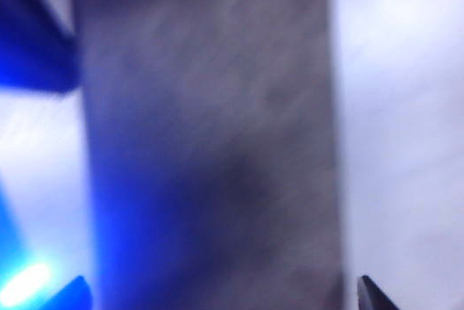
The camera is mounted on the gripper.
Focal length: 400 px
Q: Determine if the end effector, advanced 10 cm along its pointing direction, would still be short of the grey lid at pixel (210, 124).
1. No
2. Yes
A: 1
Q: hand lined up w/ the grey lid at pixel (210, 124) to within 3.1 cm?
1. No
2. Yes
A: 2
